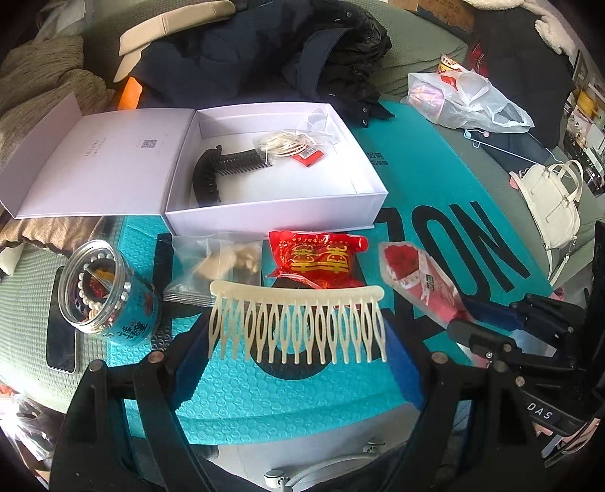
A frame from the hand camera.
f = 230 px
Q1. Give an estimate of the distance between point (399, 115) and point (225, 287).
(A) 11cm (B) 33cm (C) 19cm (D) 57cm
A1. D

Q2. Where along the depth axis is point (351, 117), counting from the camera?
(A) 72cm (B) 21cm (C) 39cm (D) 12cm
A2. C

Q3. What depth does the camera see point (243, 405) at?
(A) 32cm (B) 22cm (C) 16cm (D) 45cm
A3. C

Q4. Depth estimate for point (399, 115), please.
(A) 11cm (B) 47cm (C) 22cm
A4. B

